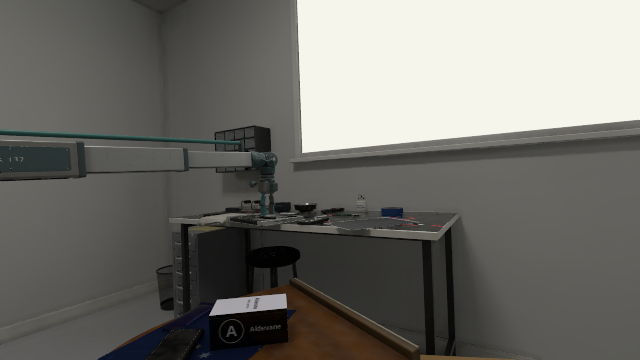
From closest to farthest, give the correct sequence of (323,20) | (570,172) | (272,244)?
1. (570,172)
2. (323,20)
3. (272,244)

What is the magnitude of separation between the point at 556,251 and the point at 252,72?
2.093 meters

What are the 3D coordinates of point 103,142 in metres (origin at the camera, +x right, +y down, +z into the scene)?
(-1.707, -0.296, 2.326)

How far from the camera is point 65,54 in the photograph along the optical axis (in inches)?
84.17

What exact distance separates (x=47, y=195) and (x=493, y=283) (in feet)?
9.171

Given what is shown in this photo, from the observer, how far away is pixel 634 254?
3.801 ft

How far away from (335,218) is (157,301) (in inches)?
74.87

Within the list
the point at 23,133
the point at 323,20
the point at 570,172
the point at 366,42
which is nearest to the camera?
the point at 23,133

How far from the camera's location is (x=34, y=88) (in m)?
1.987

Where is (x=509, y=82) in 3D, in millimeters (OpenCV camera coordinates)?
(872, -449, 1358)

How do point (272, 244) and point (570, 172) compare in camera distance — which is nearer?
point (570, 172)

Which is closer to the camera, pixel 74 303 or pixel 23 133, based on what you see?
pixel 23 133

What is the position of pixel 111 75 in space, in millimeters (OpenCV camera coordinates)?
(-1690, -847, 2391)

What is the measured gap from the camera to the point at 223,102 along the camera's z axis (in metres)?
2.349

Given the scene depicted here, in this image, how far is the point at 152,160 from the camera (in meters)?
0.915

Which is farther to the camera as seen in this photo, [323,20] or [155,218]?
[155,218]

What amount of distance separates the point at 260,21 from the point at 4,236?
7.126 ft

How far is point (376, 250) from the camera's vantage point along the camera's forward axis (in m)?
1.705

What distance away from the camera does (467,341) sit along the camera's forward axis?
4.810ft

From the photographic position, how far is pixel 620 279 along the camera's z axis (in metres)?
1.180

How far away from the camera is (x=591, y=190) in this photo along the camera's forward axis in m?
1.222

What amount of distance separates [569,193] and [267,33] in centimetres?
200.3

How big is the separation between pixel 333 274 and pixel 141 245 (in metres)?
1.767
